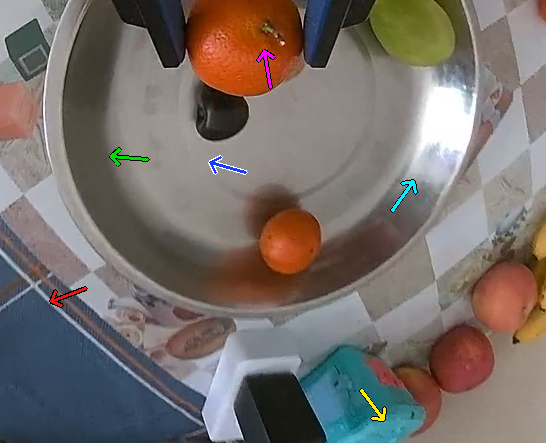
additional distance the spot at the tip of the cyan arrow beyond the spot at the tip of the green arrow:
0.06 m.
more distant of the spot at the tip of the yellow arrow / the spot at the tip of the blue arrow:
The spot at the tip of the yellow arrow.
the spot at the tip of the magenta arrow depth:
0.11 m.
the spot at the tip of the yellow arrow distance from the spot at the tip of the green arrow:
0.26 m.
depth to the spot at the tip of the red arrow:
0.21 m.
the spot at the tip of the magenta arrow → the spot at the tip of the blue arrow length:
0.10 m.
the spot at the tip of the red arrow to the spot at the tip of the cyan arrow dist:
0.24 m.
